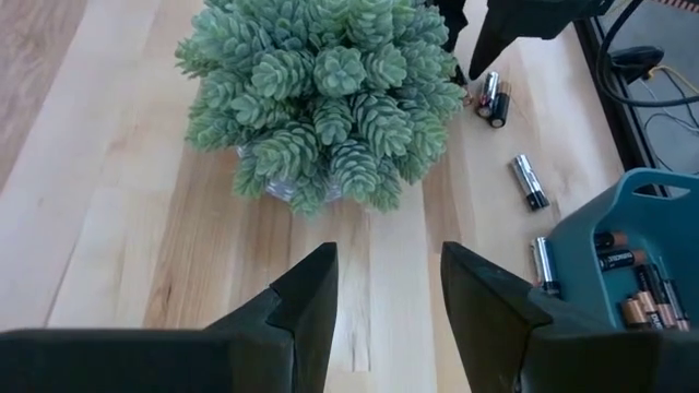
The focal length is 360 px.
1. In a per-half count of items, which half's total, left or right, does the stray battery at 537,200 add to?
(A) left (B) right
B
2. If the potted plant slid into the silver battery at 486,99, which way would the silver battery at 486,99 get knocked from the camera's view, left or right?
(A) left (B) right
B
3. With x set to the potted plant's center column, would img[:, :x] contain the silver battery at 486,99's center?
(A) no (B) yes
A
